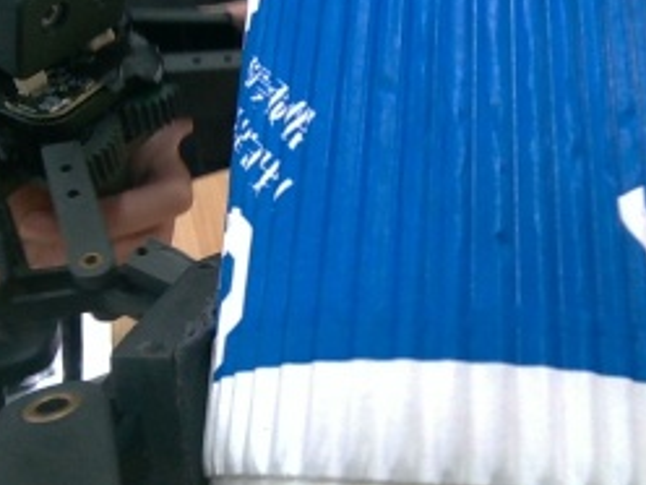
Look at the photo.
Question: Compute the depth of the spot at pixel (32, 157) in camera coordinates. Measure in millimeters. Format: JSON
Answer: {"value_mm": 174}

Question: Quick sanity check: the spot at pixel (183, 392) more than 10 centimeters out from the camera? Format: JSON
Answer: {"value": false}

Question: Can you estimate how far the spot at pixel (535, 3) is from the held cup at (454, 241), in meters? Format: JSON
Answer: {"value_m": 0.027}

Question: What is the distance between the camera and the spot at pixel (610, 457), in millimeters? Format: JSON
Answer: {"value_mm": 50}

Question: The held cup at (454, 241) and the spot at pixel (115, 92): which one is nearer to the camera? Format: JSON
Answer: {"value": "held cup at (454, 241)"}

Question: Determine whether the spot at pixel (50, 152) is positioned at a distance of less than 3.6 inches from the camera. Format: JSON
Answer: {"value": false}

